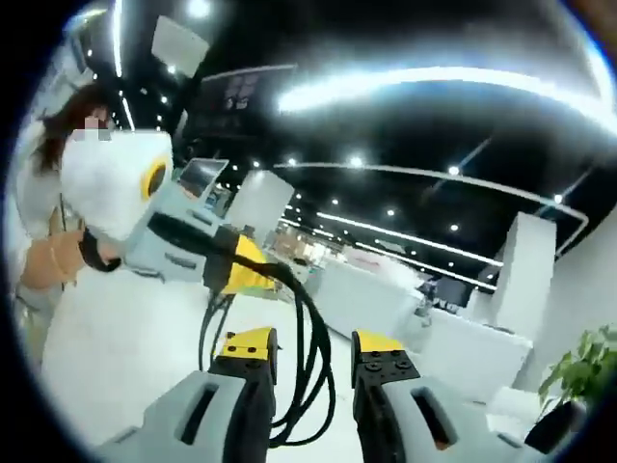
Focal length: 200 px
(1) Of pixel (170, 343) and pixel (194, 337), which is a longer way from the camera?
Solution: Pixel (194, 337) is the more distant one.
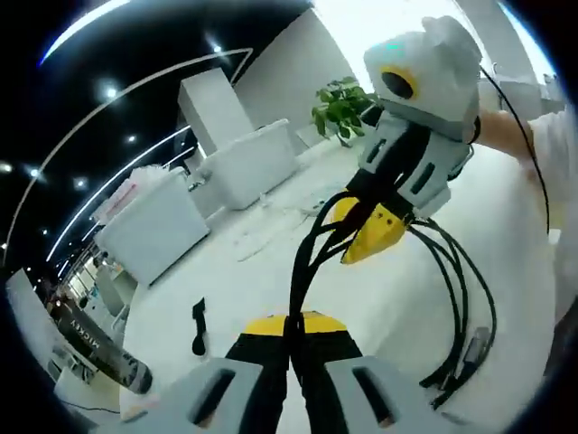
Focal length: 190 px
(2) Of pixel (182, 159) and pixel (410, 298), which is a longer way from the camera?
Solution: Pixel (182, 159) is the more distant one.
